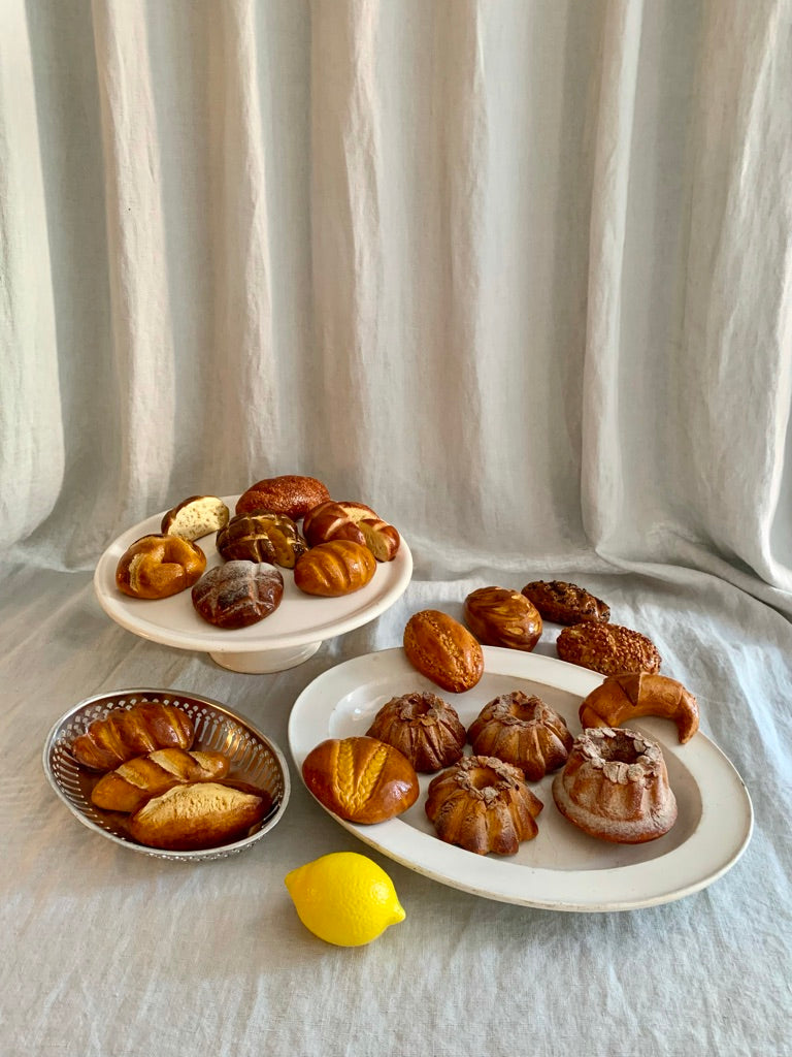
does the camera sit more than 70 cm from the brown crusted bun near <198, 818>
Format: JSON

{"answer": true}

does the camera sit more than 66 cm from the twisted bread roll near <156, 777>
Format: JSON

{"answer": true}

does the camera sit more than 200 cm from the small fluted bundt cake near <616, 787>
Format: JSON

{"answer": false}

does the camera sit more than 50 cm from the white oval ceramic platter near <558, 840>
Format: JSON

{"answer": true}

does the camera sit more than 200 cm from the white ceramic cake stand
Format: JSON

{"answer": false}

does the camera sit more than 160 cm from the pierced metal basket near <208, 738>
Format: JSON

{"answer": false}

Compare the depth of the spot at pixel <535, 747> and the spot at pixel <605, 433>. Which is farther? Format: JSON

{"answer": "spot at pixel <605, 433>"}

Checking: how far is the spot at pixel <539, 382> from my camera right now in centimeters? Round it. Format: JSON

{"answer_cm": 142}

